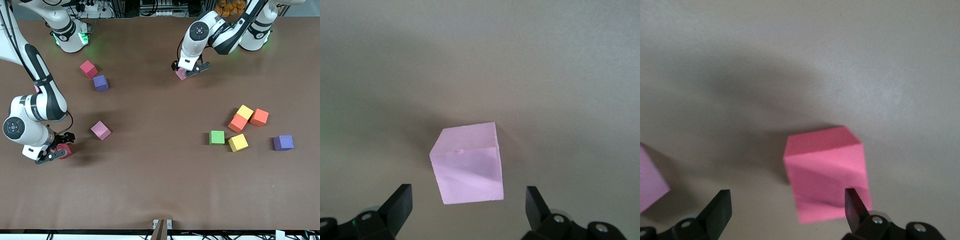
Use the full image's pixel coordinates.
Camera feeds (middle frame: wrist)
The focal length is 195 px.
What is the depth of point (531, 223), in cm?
13.3
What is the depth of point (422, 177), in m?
0.26
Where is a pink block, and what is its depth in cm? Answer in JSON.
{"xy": [467, 162], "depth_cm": 16.9}
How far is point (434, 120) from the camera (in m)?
0.23
